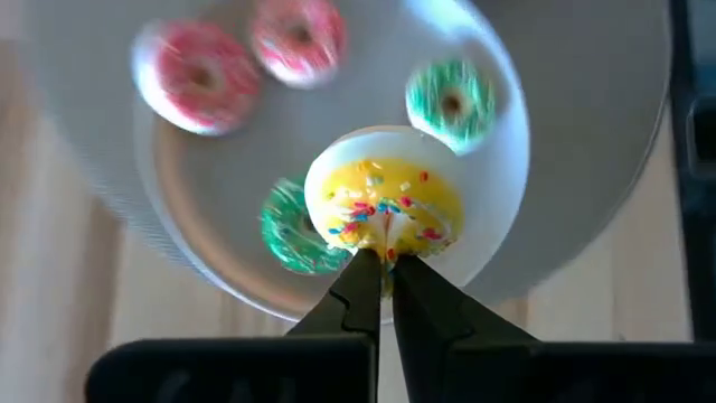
Q1. Estimate depth: the spot at x=587, y=258. Measure in meters.
A1. 0.237 metres

Q2. Estimate depth: the spot at x=556, y=183. Measure in meters.
A2. 0.237 metres

Q3. Estimate depth: the spot at x=113, y=170. Measure in meters.
A3. 0.190 metres

Q4. Estimate depth: the spot at x=481, y=288. Measure in meters.
A4. 0.219 metres

Q5. Estimate depth: the spot at x=286, y=193. Measure in meters.
A5. 0.190 metres

Q6. Estimate depth: the spot at x=159, y=45. Measure in meters.
A6. 0.169 metres

Q7. What is the distance between the camera and the spot at x=530, y=167, in meters?
A7. 0.236 metres

